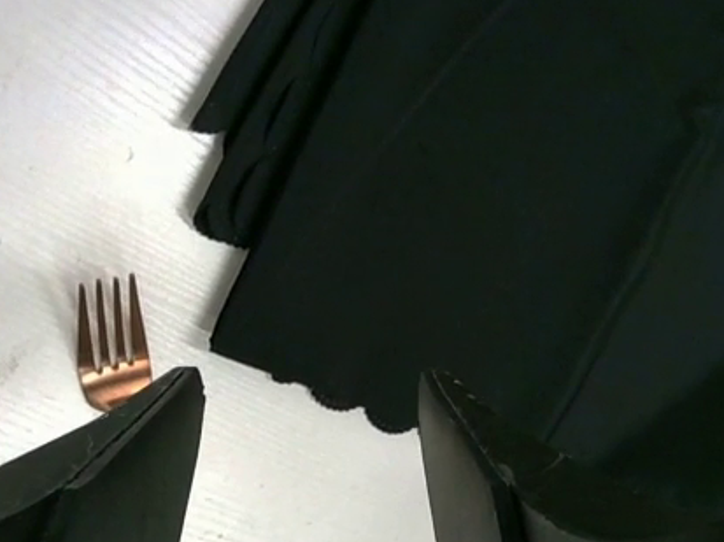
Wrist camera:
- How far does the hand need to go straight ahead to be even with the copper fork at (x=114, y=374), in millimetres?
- approximately 61 millimetres
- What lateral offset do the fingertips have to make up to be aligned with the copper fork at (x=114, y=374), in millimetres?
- left 83 millimetres
